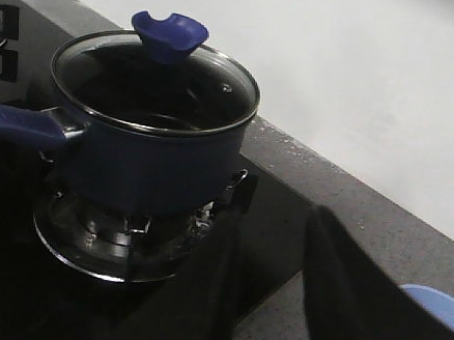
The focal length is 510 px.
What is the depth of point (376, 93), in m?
0.597
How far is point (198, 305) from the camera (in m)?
0.076
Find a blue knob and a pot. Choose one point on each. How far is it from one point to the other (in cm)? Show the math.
Blue knob: pixel (169, 37), depth ≈ 39.6 cm
Pot: pixel (145, 156), depth ≈ 36.2 cm
Offset across the image ≈ 8.9 cm
Depth offset = 39.6 - 36.2 = 3.4 cm
Straight-line distance = √(offset across the image² + depth offset²) = √(8.9² + 3.4²) = 9.5 cm
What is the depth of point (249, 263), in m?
0.470
